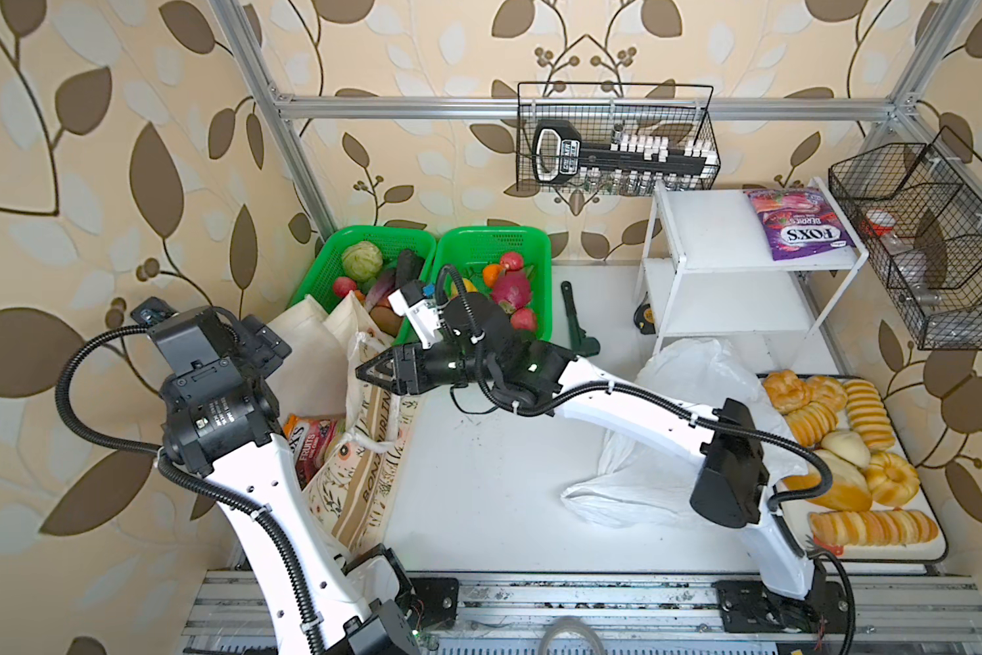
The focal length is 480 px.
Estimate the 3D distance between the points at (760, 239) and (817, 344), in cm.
41.5
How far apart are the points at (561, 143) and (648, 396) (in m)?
0.494
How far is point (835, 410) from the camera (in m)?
0.930
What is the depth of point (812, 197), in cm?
82.9
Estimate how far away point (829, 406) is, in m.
0.922
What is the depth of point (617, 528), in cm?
80.3
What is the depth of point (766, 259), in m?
0.775
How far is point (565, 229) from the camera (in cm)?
118.5
